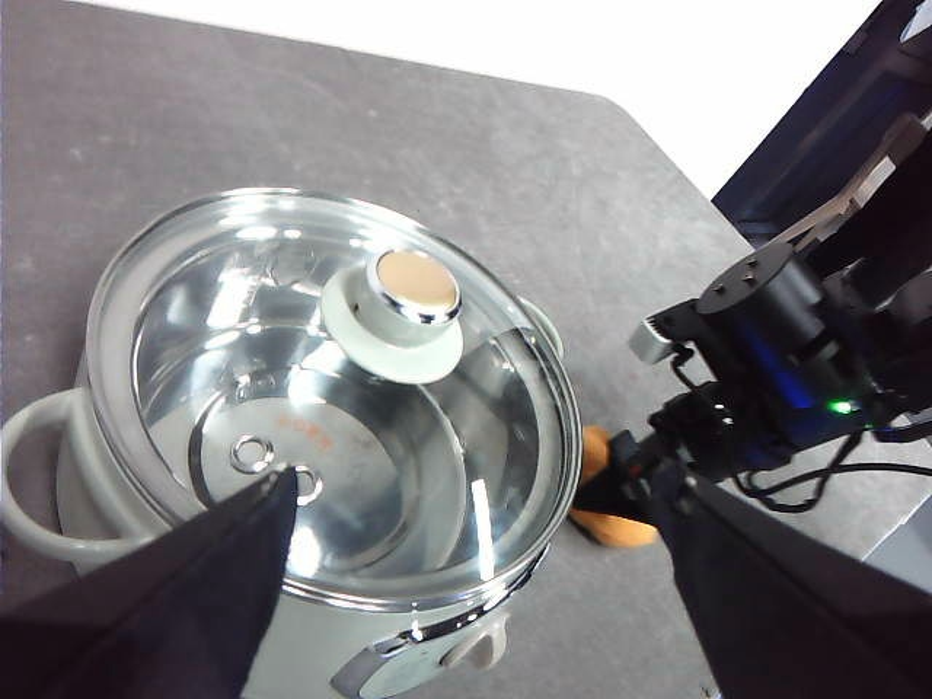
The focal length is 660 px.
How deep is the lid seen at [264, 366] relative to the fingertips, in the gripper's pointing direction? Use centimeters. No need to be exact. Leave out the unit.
26
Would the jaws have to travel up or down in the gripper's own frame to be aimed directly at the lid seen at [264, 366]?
down
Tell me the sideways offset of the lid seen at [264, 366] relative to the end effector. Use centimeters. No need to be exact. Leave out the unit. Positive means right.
-13
